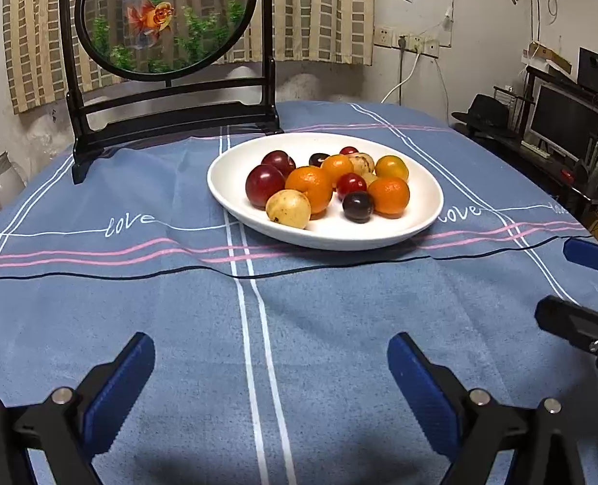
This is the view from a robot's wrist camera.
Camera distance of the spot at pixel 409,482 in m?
0.108m

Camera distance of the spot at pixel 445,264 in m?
0.245m

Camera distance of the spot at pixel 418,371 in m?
0.087m

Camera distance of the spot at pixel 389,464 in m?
0.118m

